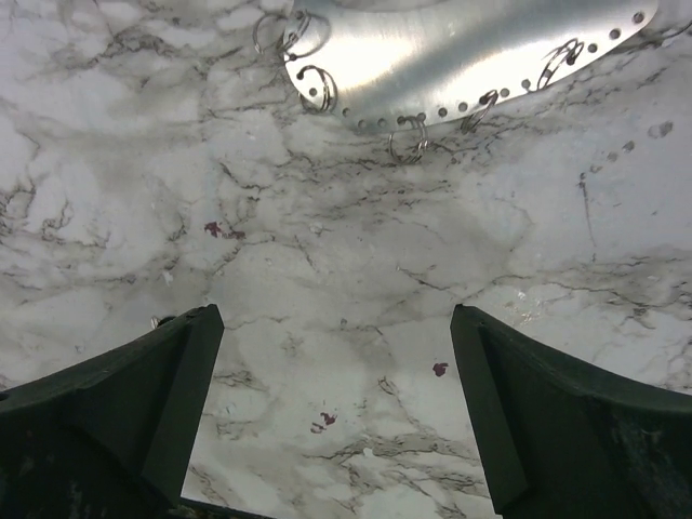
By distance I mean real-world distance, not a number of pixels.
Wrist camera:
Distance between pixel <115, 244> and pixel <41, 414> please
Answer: Around 219 millimetres.
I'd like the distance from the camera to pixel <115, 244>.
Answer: Around 260 millimetres.
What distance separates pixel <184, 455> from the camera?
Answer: Around 121 millimetres.
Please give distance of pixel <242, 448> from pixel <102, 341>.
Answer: Around 120 millimetres.
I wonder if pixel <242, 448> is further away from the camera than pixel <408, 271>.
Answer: Yep.
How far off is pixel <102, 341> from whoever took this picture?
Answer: Around 284 millimetres.
